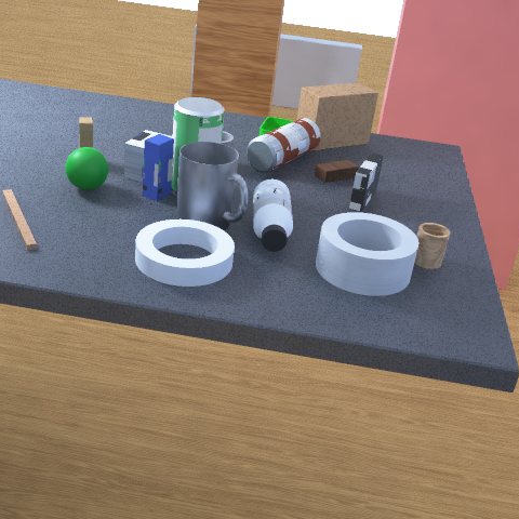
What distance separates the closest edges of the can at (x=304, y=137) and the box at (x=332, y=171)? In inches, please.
1.5 inches
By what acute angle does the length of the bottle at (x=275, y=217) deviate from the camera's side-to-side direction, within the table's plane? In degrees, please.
89 degrees
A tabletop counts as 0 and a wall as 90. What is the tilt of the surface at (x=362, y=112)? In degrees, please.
90 degrees
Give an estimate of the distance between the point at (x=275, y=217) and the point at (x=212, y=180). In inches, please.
3.5 inches
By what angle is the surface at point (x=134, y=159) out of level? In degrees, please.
90 degrees
